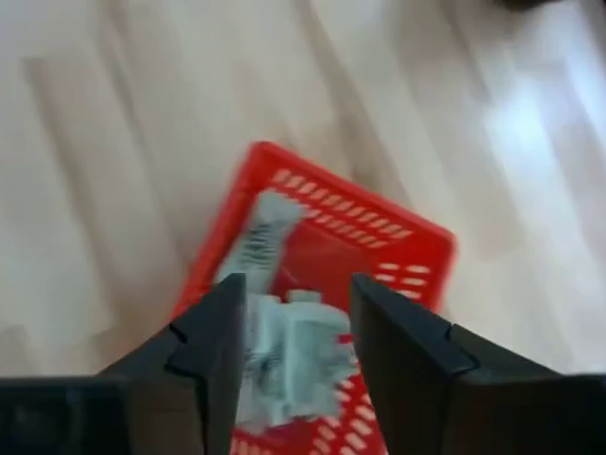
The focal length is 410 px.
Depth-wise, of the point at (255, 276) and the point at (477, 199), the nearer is the point at (255, 276).
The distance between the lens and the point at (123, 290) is 21.4 centimetres.
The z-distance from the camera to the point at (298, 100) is 25.3 centimetres.
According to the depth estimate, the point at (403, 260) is 23.0 centimetres from the camera.
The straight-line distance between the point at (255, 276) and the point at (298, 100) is 11.1 centimetres.
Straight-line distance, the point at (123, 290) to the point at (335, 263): 12.0 centimetres.
